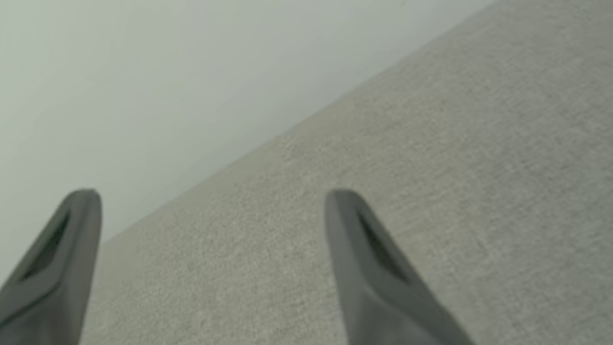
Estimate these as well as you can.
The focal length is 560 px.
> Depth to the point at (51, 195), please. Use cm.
67.7 cm
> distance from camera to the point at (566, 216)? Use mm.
256 mm
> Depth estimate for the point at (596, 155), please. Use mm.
272 mm
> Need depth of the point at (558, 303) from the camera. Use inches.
9.0 in
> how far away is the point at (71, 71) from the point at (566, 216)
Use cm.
52.5 cm
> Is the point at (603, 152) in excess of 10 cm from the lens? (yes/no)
yes
